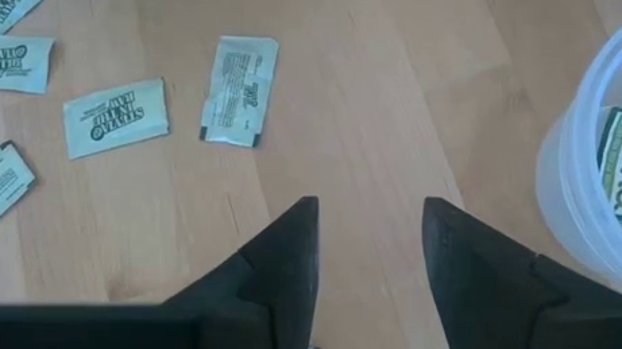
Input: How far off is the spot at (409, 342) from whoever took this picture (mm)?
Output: 205 millimeters
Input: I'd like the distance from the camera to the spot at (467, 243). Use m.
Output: 0.079 meters
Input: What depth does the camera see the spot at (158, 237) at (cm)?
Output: 23.5 centimeters
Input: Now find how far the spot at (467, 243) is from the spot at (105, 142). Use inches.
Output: 8.8 inches
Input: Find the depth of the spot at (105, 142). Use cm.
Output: 24.8 centimeters
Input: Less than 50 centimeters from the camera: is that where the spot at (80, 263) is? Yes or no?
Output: yes
